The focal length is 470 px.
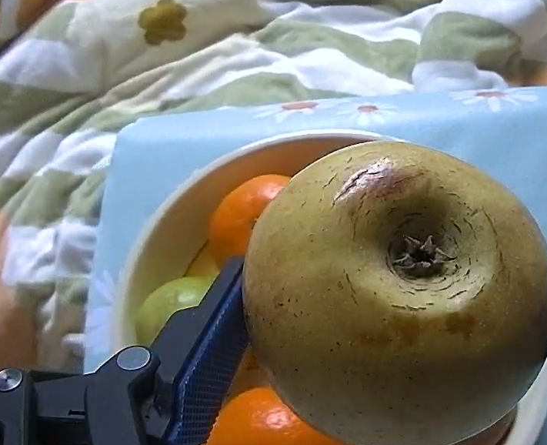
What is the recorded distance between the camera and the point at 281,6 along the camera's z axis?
57.6 centimetres

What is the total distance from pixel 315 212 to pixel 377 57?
1.592 ft

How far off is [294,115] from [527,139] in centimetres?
14.5

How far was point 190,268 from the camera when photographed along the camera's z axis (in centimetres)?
24.5

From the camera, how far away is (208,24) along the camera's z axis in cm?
57.3

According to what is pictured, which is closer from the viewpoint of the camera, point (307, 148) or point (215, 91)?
point (307, 148)

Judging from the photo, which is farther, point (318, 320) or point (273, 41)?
point (273, 41)

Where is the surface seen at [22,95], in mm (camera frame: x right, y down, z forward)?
(-350, -148, 564)

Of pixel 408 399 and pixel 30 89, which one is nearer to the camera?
pixel 408 399

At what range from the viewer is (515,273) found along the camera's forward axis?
0.08 metres

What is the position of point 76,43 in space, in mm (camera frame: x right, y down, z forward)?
(-277, -219, 568)

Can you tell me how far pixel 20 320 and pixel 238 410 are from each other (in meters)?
0.42

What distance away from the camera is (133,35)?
570 millimetres

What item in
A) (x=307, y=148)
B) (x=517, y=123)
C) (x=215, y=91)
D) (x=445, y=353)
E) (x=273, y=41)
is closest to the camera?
(x=445, y=353)

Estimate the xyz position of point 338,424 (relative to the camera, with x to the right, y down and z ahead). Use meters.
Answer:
(0.010, 0.040, 0.086)

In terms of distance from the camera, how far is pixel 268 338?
0.09 m

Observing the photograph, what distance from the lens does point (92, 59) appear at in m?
0.57

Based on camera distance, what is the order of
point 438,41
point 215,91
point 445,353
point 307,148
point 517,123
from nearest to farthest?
point 445,353 → point 307,148 → point 517,123 → point 438,41 → point 215,91

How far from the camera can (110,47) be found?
1.875 feet

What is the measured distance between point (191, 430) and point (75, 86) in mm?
599

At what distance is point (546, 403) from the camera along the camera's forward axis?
0.16m
